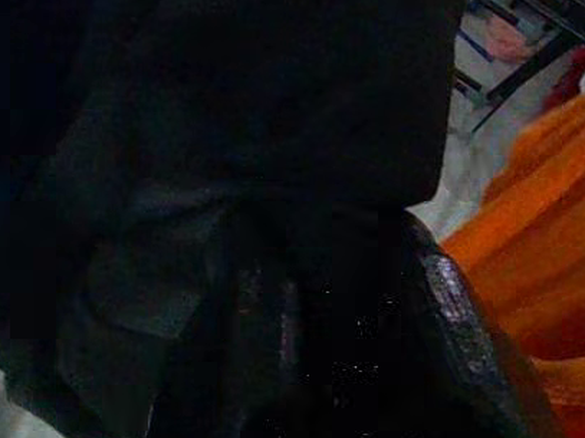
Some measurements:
Input: Now determine: the spot at pixel (214, 152) or the spot at pixel (437, 267), which is farther from the camera?
(a) the spot at pixel (437, 267)
(b) the spot at pixel (214, 152)
Output: b
Input: Range to the spot at pixel (191, 194)?
(a) 4.0 inches
(b) 7.8 inches
(c) 2.1 inches
(d) 15.1 inches
Output: a
Input: Estimate the true distance between the spot at pixel (214, 152) and the spot at pixel (191, 194). Answer in inches.
Output: 0.4 inches.
Input: In this picture, how far from the camera is the spot at pixel (256, 78)?
(a) 3.6 inches
(b) 1.9 inches
Output: a
Input: Checking: how far is the spot at pixel (224, 171) from the spot at pixel (260, 220)? Answer in inches.
Output: 0.6 inches.
Input: How far into the scene is the spot at pixel (260, 220), counting from the camera?
(a) 3.3 inches
(b) 6.9 inches
Output: a
Input: How far is the spot at pixel (437, 267) away from the spot at pixel (256, 78)?
(a) 1.6 inches
(b) 1.0 inches
(c) 0.6 inches
(d) 0.3 inches
Output: a
Input: How far is the spot at pixel (430, 177) from me, looking through this camera?
(a) 2.0 inches
(b) 3.5 inches
(c) 11.3 inches
(d) 6.3 inches
Output: b
